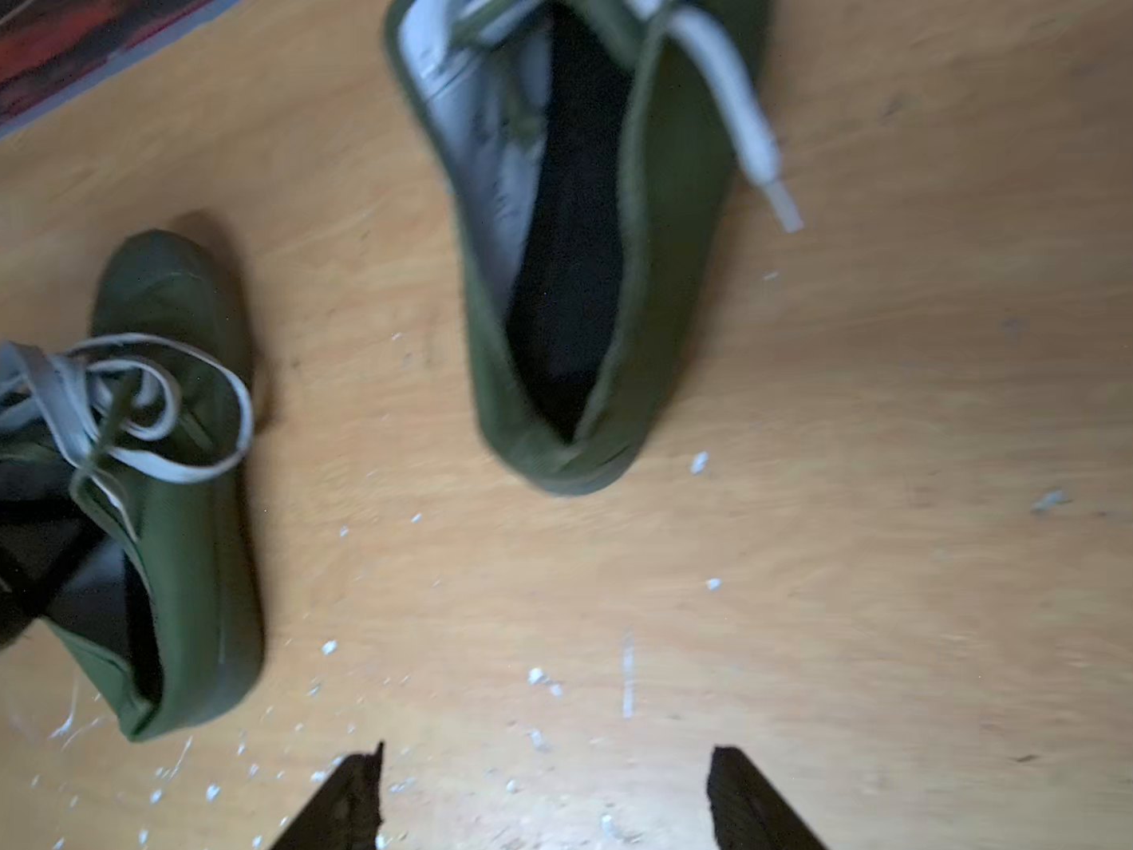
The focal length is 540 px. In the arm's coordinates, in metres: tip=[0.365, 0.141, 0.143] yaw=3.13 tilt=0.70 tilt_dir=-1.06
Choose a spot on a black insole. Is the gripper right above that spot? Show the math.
Black insole: pixel (570, 250)
Spot straight below the gripper: (657, 652)
Error right in the picture ≈ -0.026 m
Error up in the picture ≈ 0.152 m
Picture right, in the arm's axes = (cos(yaw), sin(yaw)) = (cos(3.13), sin(3.13)) = (-1.000, 0.012)
Picture up, in the arm's axes = (-sin(yaw), cos(yaw)) = (-0.012, -1.000)
Move = error right × picture right + error up × picture up = -0.026 × (-1.000, 0.012) + 0.152 × (-0.012, -1.000) = (0.024, -0.152) m
Target = tip + move = (0.365, 0.141) + (0.024, -0.152) = (0.389, -0.011) m
Length of the move = √(0.024² + (-0.152)²) = 0.154 m
Lined up (within 0.02 m)? 0.154 ≥ 0.02, so no
